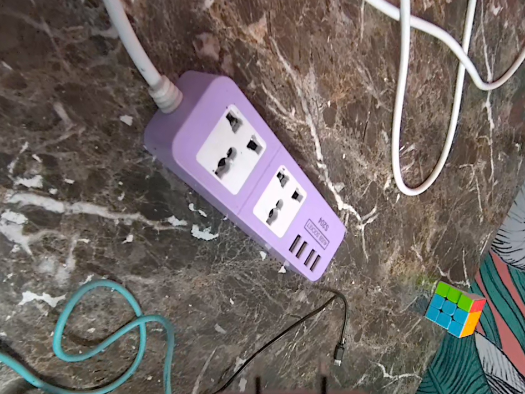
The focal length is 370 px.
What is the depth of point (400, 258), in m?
0.449
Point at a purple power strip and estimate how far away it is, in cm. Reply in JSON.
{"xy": [216, 142], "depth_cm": 19.2}
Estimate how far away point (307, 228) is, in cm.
26.3
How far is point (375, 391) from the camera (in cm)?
52.9
